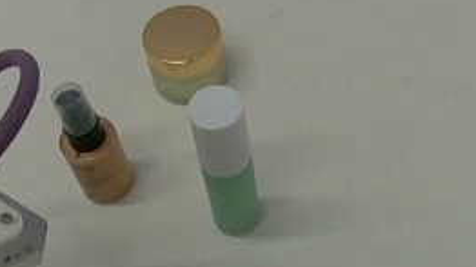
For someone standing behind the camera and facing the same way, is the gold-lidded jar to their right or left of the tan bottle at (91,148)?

right

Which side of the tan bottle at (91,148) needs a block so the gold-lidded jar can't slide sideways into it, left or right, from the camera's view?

right

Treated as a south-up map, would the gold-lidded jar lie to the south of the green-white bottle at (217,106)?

yes

